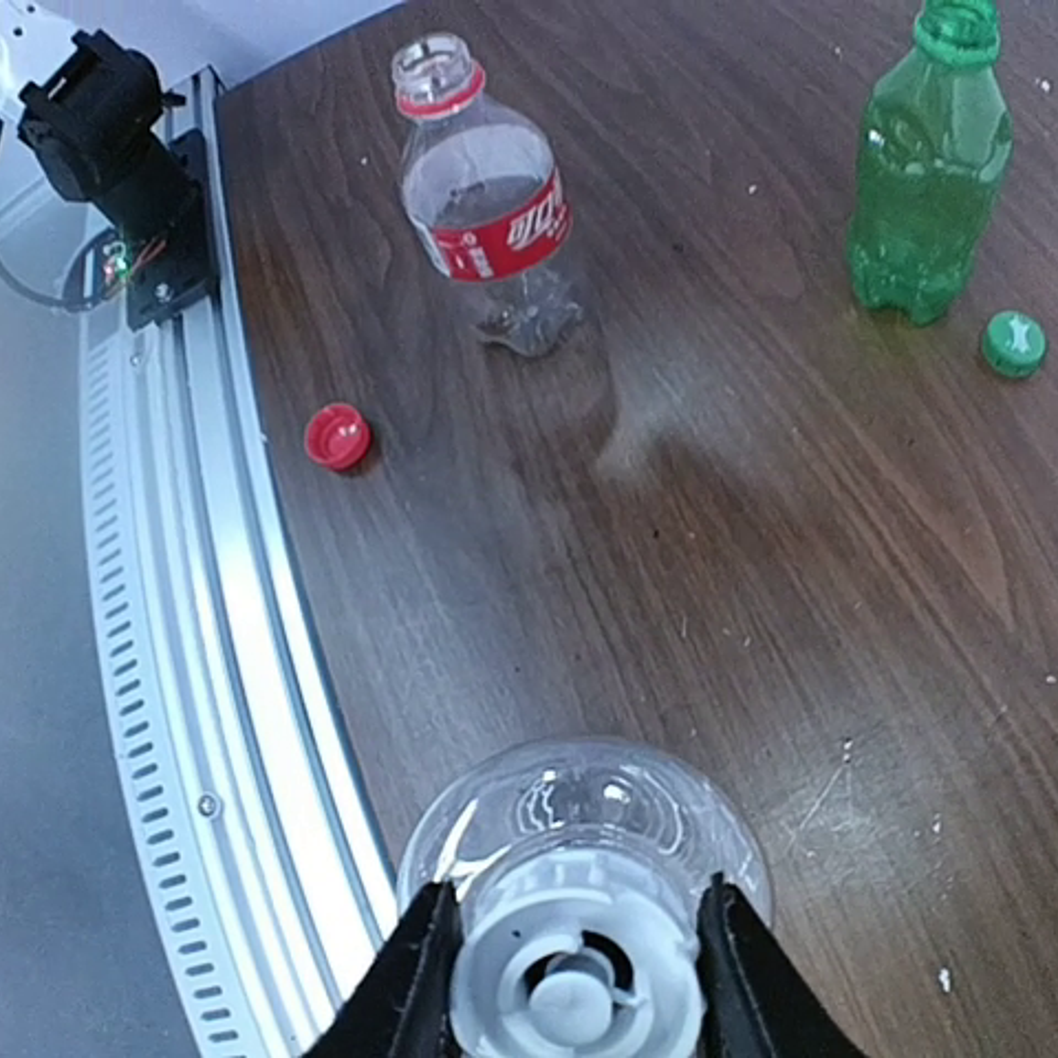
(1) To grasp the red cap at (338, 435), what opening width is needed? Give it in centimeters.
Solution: about 3.1 centimeters
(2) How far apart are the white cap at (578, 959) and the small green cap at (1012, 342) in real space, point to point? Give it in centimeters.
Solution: about 32.3 centimeters
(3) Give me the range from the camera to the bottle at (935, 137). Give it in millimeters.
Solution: about 220 millimeters
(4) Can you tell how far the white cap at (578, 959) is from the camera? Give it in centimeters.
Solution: about 7.7 centimeters
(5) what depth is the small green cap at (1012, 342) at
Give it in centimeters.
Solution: about 29.1 centimeters
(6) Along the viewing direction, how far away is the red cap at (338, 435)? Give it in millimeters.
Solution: about 345 millimeters
